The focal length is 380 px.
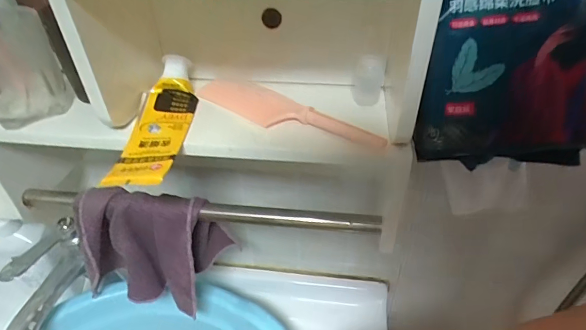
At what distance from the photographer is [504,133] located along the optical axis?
0.28 m

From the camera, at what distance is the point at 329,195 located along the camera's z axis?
487 millimetres

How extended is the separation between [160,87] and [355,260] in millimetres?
370

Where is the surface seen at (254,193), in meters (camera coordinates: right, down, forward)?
(-0.051, 0.038, 0.502)

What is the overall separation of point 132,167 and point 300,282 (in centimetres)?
37.2

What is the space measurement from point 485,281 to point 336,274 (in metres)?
0.21

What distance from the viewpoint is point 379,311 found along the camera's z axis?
56.3 cm

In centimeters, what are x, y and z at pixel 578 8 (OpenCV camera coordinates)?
(17.9, -9.8, 23.7)

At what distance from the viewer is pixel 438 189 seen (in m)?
0.46

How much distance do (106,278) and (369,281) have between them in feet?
1.21

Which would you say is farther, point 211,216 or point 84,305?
point 84,305

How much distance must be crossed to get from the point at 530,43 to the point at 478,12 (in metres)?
0.04

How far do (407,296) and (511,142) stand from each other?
1.216ft

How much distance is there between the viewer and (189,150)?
31.4 centimetres

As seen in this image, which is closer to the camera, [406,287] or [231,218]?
[231,218]

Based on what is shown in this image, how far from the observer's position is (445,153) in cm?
30.6

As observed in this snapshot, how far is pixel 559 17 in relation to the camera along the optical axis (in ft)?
0.79

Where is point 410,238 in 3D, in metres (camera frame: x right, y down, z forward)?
(0.163, 0.102, 0.525)

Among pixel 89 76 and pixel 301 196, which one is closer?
pixel 89 76

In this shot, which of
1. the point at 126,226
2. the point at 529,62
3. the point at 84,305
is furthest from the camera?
the point at 84,305

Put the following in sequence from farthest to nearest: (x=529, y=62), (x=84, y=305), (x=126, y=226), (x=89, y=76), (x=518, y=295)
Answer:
(x=518, y=295) > (x=84, y=305) > (x=126, y=226) > (x=89, y=76) > (x=529, y=62)

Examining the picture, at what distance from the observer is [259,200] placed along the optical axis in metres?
0.51

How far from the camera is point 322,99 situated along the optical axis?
0.40m
